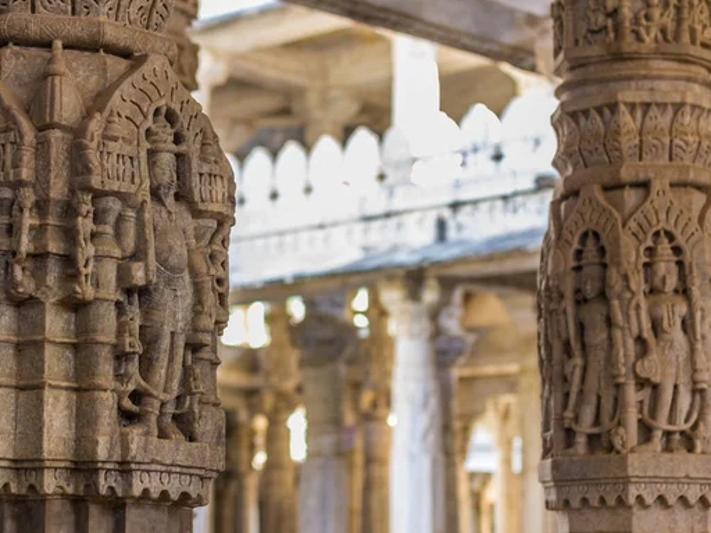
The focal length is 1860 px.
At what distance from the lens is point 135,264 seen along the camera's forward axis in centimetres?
568

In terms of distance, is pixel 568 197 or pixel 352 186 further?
pixel 352 186

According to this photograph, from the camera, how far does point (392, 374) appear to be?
78.2ft

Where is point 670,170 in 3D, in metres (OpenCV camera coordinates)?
(1.49, -0.46, 8.85)

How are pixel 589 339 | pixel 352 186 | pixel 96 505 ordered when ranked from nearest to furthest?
pixel 96 505, pixel 589 339, pixel 352 186

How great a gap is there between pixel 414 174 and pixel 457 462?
3.54 meters

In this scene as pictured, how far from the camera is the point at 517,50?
50.7 feet

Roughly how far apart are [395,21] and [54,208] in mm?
9446

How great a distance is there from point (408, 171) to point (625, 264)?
44.8 ft

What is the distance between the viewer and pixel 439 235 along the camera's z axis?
71.6ft

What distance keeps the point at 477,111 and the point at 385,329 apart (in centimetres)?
331

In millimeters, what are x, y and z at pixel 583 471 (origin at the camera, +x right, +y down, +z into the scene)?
(1078, 967, 8778)

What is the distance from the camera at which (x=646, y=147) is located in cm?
895

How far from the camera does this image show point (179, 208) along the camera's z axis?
236 inches

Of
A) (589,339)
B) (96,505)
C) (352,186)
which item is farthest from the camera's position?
(352,186)

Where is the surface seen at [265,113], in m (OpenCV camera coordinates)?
(-1.43, -2.45, 29.60)

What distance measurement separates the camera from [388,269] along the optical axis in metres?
21.8

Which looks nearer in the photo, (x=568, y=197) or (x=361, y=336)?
(x=568, y=197)

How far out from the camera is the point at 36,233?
5579 mm

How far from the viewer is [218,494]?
108 ft

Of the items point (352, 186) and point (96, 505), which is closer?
point (96, 505)

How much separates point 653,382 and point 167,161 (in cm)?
352

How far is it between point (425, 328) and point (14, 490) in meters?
16.5
